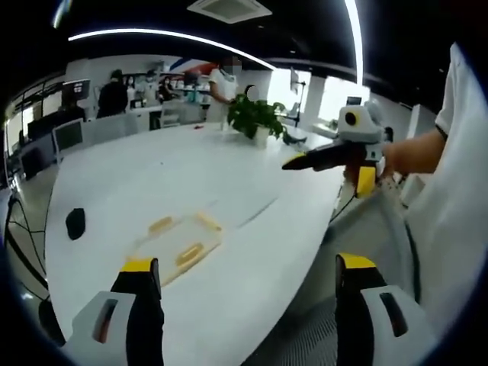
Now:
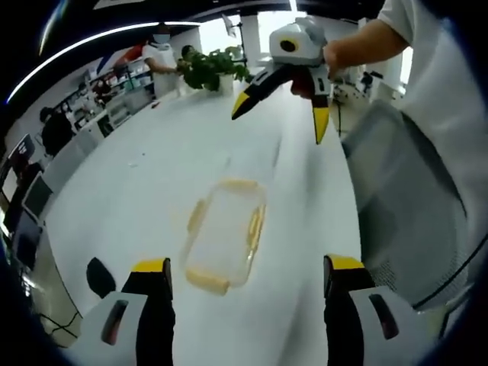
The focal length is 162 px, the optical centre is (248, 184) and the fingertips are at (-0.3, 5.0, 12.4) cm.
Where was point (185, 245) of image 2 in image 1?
[142, 238]
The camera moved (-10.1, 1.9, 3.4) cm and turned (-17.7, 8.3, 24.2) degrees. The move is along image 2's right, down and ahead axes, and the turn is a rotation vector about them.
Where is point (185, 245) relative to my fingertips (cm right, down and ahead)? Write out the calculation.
Match in image 1: (142, 238)
Lens distortion: too large to triangulate
Depth ~ 23.9 cm
Right of the camera ~ -10.3 cm
Down from the camera ~ 10.0 cm
From the fingertips = (right, down, depth) - fingertips = (-10.3, 10.0, 23.9) - (-0.3, 5.0, 12.4) = (-10.0, 5.0, 11.5) cm
If I closed now, would that point be between the fingertips? no
